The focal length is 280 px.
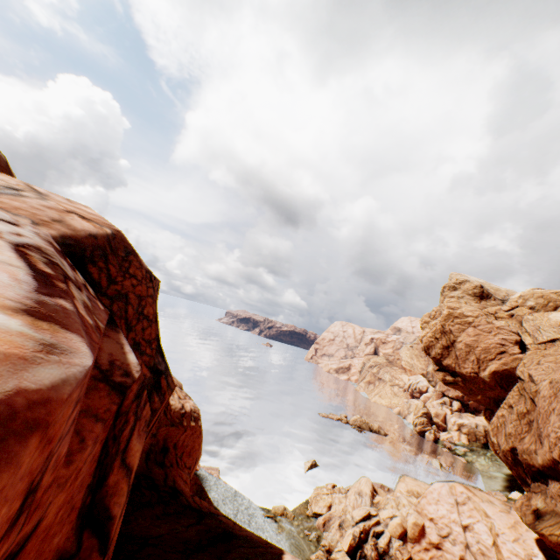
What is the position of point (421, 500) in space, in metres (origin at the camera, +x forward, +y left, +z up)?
(28.08, -14.17, -22.16)

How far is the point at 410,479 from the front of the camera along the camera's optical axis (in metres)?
32.5

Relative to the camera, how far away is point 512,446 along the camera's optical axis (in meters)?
23.0

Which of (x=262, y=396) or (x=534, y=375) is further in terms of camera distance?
(x=262, y=396)

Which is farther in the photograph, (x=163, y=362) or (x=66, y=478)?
(x=163, y=362)

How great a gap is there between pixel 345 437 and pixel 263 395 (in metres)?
23.4

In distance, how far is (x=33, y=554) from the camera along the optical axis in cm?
330

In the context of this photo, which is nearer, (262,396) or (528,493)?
(528,493)

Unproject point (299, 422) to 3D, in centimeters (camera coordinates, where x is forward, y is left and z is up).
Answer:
(6331, -445, -3215)

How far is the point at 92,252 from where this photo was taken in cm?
708

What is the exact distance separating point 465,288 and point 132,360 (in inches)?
2930

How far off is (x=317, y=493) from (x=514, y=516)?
66.3 ft

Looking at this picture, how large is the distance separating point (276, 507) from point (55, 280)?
39.6 meters

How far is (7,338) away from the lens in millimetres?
2324

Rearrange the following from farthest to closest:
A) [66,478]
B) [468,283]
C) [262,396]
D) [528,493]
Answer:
[262,396], [468,283], [528,493], [66,478]

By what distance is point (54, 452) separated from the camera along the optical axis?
2.64 m

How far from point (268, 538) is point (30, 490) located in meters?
34.5

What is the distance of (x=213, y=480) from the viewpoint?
113 ft

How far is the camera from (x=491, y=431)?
86.6 ft

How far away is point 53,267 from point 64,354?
2.56 m

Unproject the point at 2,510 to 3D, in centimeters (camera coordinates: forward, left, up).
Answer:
(189, 188, -156)

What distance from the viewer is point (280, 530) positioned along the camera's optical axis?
1156 inches

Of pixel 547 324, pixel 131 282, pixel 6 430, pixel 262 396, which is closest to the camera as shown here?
pixel 6 430
